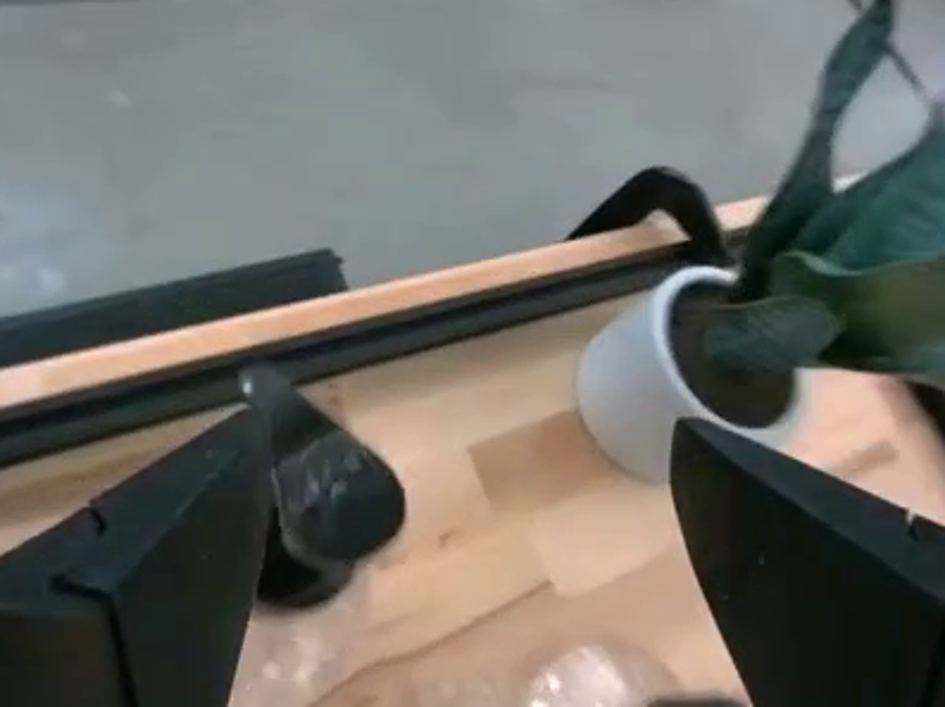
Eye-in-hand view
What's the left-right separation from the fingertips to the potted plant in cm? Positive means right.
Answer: 14.7
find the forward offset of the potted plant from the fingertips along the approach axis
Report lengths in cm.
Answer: 15.8
